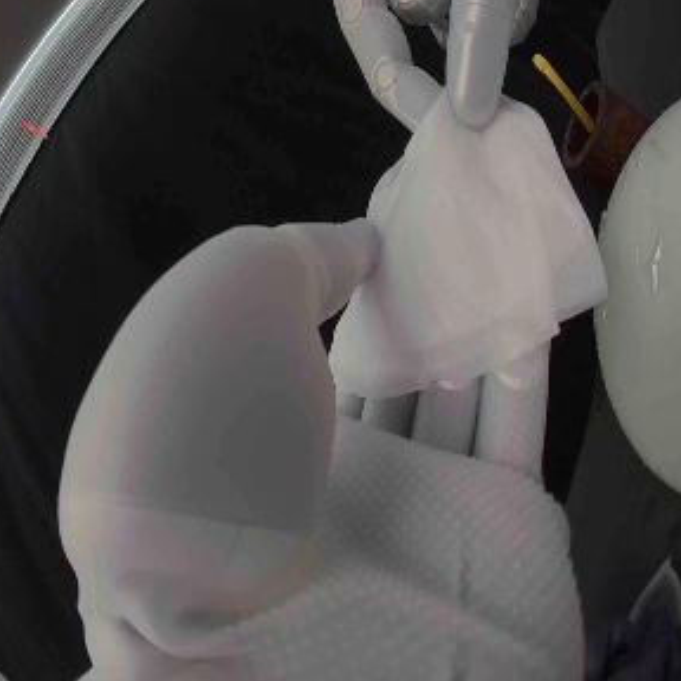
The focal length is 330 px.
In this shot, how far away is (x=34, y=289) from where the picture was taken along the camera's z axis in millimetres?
680

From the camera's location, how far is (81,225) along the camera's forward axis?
703 millimetres

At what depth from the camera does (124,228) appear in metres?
0.696

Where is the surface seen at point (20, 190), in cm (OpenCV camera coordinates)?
(-115.9, -38.9, 72.8)

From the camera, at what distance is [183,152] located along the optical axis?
718 millimetres

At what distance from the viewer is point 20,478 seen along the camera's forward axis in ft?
1.987

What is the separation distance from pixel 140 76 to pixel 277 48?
0.489 meters

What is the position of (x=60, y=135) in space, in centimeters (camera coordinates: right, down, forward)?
(-99.3, -55.1, 75.2)

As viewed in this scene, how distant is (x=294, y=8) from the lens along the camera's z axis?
0.773m

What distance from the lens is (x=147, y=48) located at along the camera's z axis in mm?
785

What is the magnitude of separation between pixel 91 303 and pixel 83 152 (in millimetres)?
450

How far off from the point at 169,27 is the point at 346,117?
769 mm

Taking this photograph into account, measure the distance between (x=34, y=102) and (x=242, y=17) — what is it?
828 millimetres

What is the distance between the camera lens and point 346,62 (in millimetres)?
730

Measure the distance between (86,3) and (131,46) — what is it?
253 mm

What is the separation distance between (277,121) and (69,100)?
0.904 m

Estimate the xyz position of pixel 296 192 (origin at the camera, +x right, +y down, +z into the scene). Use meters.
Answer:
(-0.096, -0.266, 0.685)

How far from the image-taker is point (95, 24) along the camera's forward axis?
727mm
